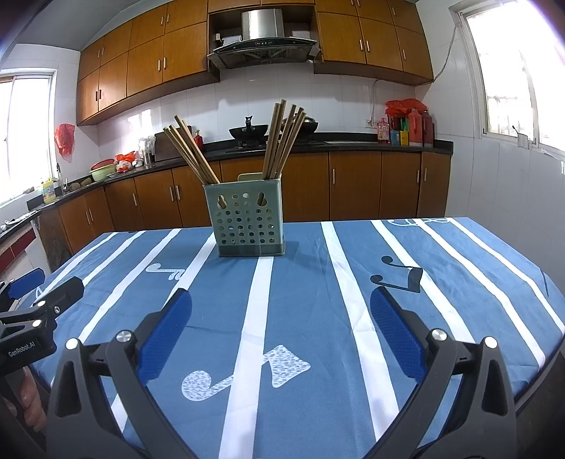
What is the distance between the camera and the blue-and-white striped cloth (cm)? 19.0cm.
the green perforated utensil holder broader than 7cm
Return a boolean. True
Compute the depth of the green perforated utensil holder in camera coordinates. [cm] 35.7cm.
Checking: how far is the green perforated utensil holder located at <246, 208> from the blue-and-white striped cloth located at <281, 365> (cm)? 24.8cm.
